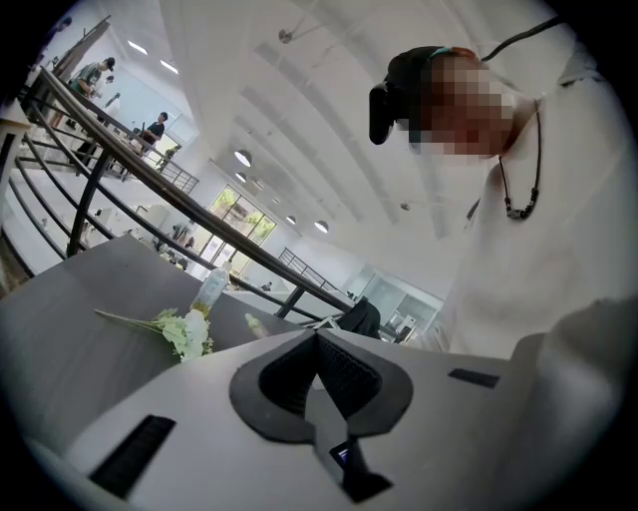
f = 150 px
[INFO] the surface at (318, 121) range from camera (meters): 2.69
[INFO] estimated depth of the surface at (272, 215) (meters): 7.01
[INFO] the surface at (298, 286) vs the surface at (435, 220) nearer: surface at (298, 286)
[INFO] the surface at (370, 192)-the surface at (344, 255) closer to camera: surface at (370, 192)
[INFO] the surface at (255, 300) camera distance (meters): 2.27
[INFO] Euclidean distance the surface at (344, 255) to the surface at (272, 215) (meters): 3.98
